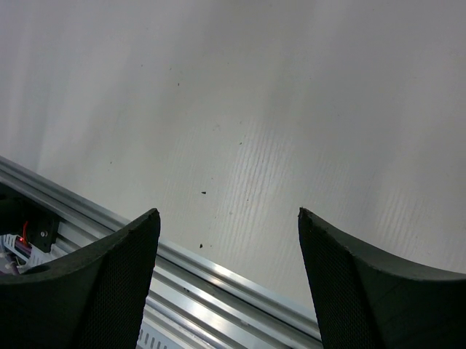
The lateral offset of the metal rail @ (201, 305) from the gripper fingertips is 3.7 cm left.
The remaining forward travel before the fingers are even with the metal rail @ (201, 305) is 2.9 cm.
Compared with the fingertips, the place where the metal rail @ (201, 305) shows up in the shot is lower.
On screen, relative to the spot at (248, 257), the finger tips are higher.
